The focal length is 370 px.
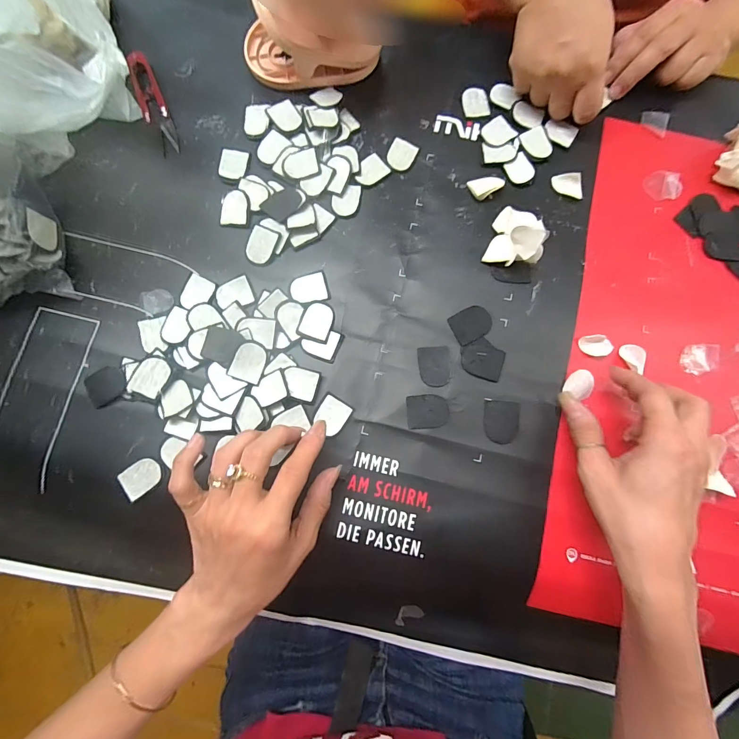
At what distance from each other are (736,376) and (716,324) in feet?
0.156

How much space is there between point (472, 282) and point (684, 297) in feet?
0.622

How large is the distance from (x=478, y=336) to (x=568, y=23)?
0.250 meters

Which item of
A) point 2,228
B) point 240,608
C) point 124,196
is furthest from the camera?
point 124,196

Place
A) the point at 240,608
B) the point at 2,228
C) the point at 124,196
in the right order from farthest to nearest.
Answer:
1. the point at 124,196
2. the point at 2,228
3. the point at 240,608

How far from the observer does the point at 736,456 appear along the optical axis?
307mm

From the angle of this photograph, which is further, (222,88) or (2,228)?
(222,88)

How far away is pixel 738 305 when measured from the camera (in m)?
0.327

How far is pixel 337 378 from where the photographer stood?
1.012 feet

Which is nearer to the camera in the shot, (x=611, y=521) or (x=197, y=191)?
(x=611, y=521)

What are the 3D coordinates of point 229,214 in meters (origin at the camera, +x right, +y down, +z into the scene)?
(-0.123, -0.137, 0.325)

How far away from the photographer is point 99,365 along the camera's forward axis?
29.9 centimetres

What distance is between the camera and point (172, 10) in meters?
0.351

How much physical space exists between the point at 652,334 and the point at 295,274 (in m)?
0.315

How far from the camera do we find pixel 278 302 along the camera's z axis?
0.308m

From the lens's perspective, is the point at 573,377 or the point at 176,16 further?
the point at 176,16

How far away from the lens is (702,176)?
1.130 ft

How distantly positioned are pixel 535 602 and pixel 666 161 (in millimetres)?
411

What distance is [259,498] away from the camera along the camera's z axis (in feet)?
0.765

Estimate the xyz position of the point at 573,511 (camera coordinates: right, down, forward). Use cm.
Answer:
(16.5, 11.5, 29.8)

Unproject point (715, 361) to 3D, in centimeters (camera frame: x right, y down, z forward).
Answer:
(29.8, -0.7, 31.8)

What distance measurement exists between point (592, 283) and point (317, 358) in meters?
0.250

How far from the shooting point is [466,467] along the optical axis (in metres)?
0.300
